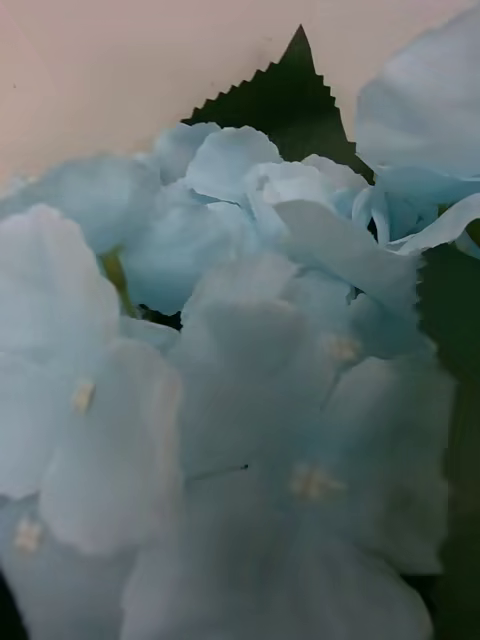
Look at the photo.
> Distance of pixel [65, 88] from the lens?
11.7 cm.
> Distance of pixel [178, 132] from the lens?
12.4 cm.
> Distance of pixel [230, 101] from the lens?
12.3 cm.
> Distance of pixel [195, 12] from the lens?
11.4 cm.
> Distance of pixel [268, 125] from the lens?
12.7 cm.
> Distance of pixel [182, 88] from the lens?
12.0 cm.
